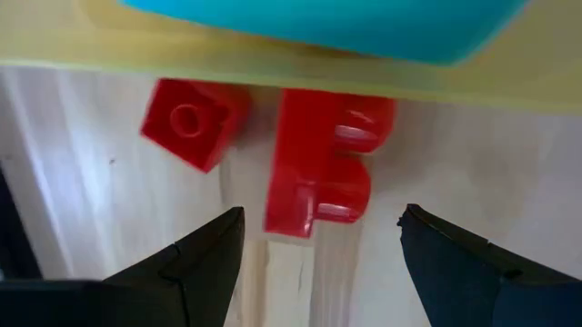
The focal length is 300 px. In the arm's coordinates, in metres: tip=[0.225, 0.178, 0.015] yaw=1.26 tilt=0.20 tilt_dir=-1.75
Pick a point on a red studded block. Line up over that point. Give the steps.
Red studded block: at (317, 173)
Where the gripper would land: (320, 217)
Error right in the image: about -0.002 m
Error up in the image: about 0.018 m
Image right, in the arm's axes = (cos(yaw), sin(yaw)) = (cos(1.26), sin(1.26)) = (0.306, 0.952)
Image up, in the arm's axes = (-sin(yaw), cos(yaw)) = (-0.952, 0.306)
Move = error right * image right + error up * image up = -0.002 * (0.306, 0.952) + 0.018 * (-0.952, 0.306) = (-0.018, 0.004) m
Target = tip + move = (0.225, 0.178) + (-0.018, 0.004) = (0.207, 0.182) m
Length of the move = sqrt((-0.018)^2 + 0.004^2) = 0.018 m
Lined up before moving (within 0.02 m)? 0.018 < 0.02, so yes
